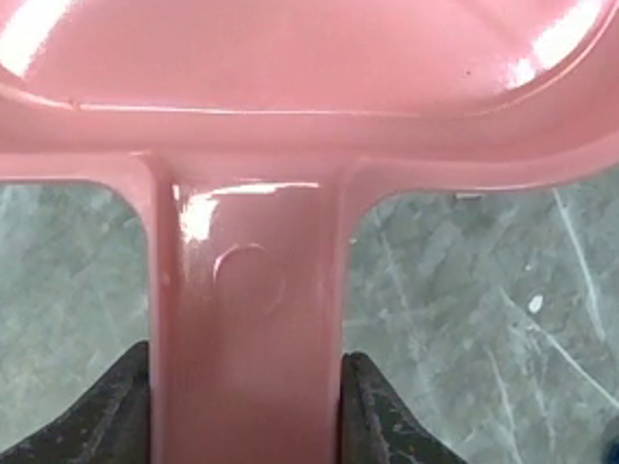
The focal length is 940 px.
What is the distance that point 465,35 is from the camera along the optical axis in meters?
0.15

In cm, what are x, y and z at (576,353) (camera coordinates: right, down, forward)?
(11.2, 5.2, 39.7)

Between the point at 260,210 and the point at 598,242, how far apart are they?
307mm

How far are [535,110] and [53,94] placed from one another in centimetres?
7.6

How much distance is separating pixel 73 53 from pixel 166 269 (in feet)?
0.15

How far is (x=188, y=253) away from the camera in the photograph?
0.12 metres

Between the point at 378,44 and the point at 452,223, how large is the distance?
0.25 metres

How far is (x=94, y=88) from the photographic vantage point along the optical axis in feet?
0.49

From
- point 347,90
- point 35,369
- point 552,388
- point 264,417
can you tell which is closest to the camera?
point 264,417

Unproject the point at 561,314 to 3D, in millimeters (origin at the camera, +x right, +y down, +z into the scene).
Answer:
(106, 35, 398)

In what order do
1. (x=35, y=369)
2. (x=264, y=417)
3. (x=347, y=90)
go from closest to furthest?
1. (x=264, y=417)
2. (x=347, y=90)
3. (x=35, y=369)

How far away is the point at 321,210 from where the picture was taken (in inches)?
4.96

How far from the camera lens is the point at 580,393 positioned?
39.6 cm

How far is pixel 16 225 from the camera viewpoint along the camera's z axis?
0.37 meters

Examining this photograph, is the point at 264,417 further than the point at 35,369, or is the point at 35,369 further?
the point at 35,369

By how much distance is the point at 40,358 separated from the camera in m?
0.37

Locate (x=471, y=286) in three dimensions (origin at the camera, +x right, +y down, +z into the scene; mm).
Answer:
(68, 23, 394)

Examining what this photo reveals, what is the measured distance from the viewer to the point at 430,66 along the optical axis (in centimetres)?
14.9

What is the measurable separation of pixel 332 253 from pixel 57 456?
0.152ft

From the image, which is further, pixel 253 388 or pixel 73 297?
pixel 73 297

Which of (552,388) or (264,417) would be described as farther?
(552,388)

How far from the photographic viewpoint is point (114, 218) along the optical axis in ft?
1.24
